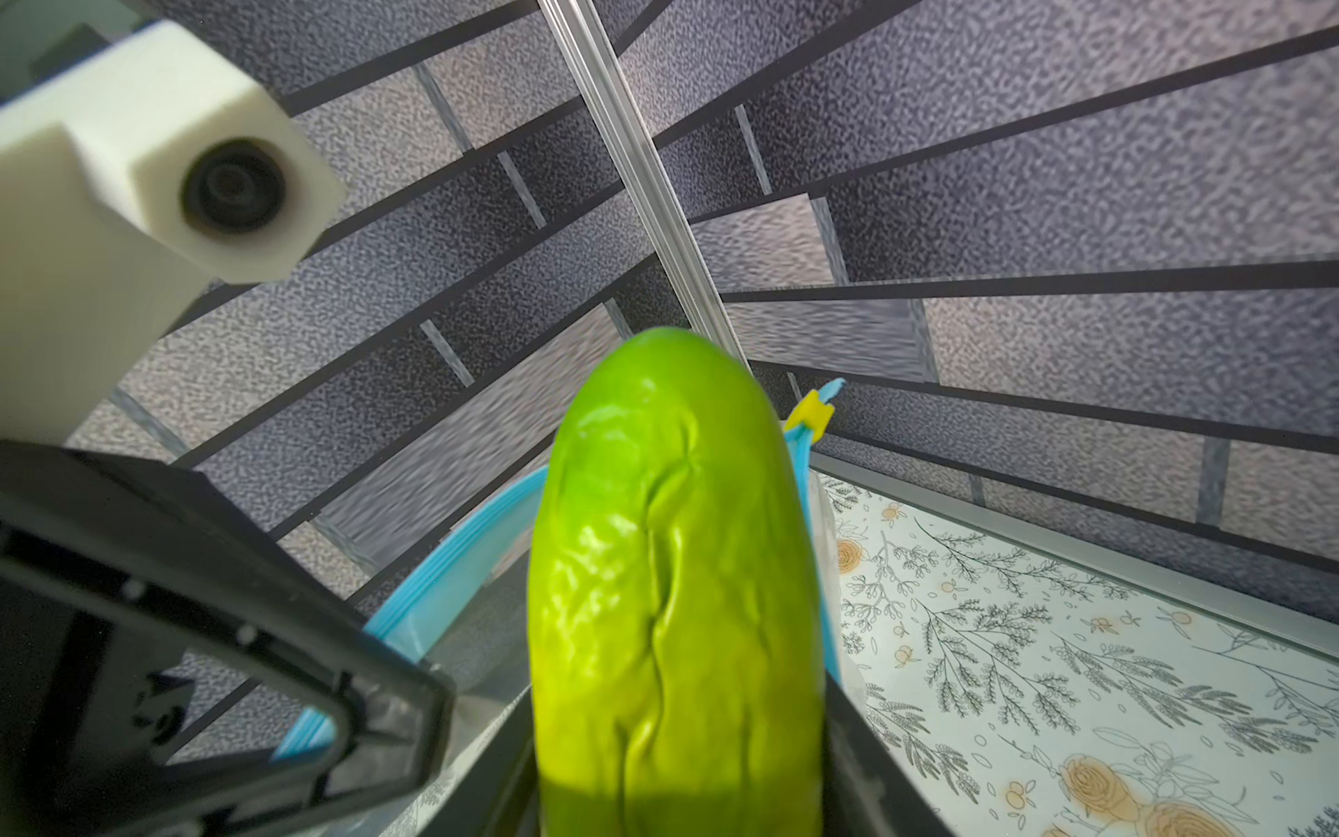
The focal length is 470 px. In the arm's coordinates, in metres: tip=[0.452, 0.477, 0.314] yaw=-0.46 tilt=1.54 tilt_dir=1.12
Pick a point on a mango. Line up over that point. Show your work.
Mango: at (674, 580)
Spot straight below the gripper: (678, 689)
Offset right in the picture ~ 0.016 m
Offset up in the picture ~ -0.011 m (measured in the arm's xy plane; from this camera angle, the point appears above the landing spot)
Picture right, in the arm's axes = (cos(yaw), sin(yaw)) = (cos(-0.46), sin(-0.46)) = (0.896, -0.444)
Picture up, in the arm's axes = (-sin(yaw), cos(yaw)) = (0.444, 0.896)
Move = offset right * picture right + offset up * picture up = 0.016 * (0.896, -0.444) + (-0.011) * (0.444, 0.896) = (0.009, -0.017) m
Target = tip + move = (0.452, 0.477) + (0.009, -0.017) = (0.461, 0.460) m
Distance to move = sqrt(0.009**2 + (-0.017)**2) = 0.019 m
Lined up before moving (within 0.02 m)? 0.019 < 0.02, so yes
